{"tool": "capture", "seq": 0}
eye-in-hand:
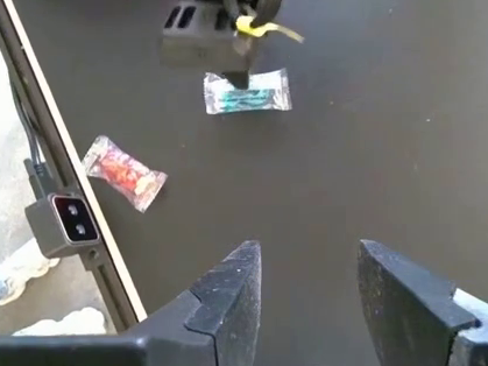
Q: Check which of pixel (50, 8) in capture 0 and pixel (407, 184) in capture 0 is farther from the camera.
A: Pixel (50, 8) in capture 0.
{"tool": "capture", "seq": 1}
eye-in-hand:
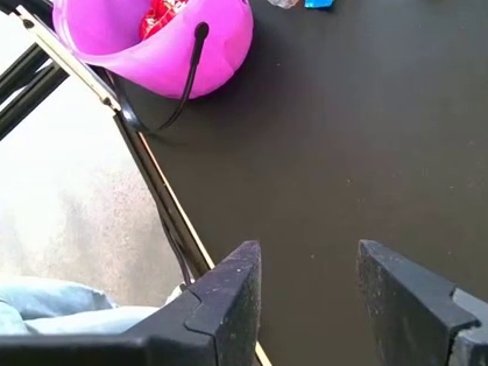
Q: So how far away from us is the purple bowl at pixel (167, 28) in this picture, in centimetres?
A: Approximately 32.7 centimetres.
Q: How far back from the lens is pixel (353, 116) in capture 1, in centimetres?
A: Approximately 37.7 centimetres.
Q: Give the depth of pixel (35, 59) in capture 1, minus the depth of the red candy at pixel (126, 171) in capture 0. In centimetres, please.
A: 19.3 centimetres.
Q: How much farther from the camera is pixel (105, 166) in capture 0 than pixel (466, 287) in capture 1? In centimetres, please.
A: 6.3 centimetres.
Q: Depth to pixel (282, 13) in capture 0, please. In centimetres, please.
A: Approximately 36.5 centimetres.
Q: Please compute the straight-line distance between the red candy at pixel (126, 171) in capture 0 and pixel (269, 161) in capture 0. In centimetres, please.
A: Approximately 13.4 centimetres.
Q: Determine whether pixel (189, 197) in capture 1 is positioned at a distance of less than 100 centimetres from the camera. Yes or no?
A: Yes.
